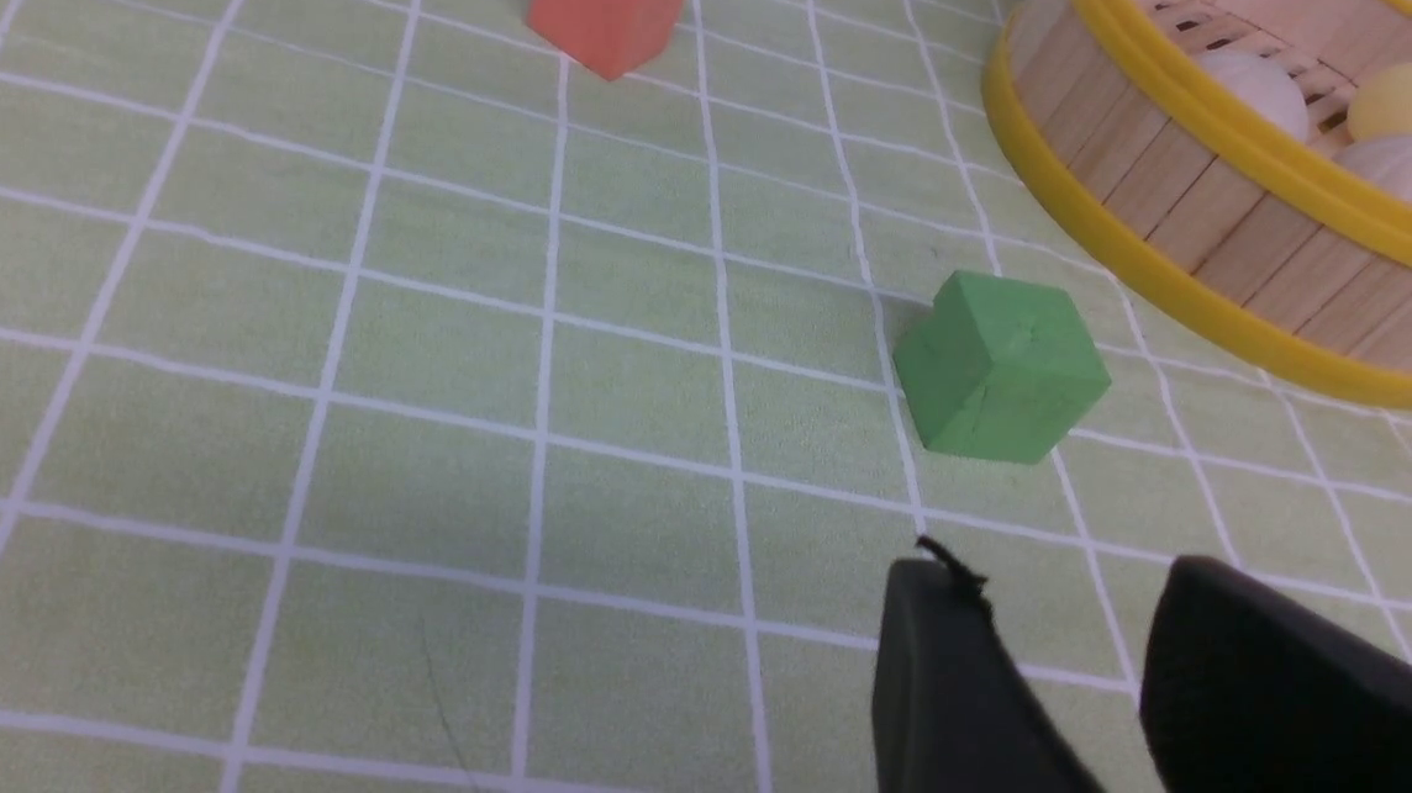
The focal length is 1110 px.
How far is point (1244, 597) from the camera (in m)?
0.10
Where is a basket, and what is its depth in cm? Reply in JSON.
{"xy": [1165, 189], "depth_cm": 35.9}
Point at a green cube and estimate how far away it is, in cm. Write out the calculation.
Pixel: (1000, 368)
Opposite edges: (892, 350), (1106, 391)
Apparent span = √((1106 - 892)² + (391 - 350)²) = 218 px
True span ≈ 5.6 cm
Distance = focal length · true span / apparent span = 1110 · 5.6 / 218 = 28.5 cm
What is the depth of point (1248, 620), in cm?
10.1
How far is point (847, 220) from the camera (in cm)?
35.4
